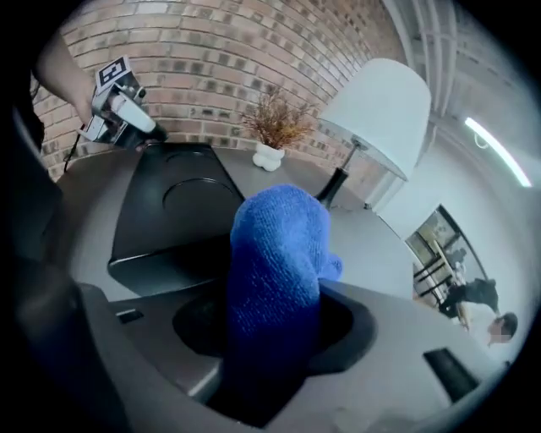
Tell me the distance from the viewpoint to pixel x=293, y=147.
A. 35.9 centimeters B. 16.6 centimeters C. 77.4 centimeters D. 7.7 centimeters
C
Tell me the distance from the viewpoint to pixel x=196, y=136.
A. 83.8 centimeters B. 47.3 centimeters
B
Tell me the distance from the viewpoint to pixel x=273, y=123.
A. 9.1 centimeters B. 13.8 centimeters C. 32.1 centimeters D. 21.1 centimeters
C
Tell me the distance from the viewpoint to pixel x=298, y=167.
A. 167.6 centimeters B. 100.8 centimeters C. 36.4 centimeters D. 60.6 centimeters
D
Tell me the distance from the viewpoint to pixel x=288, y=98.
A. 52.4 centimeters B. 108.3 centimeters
A
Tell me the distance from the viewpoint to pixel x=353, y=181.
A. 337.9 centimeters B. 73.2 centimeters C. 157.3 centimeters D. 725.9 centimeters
C
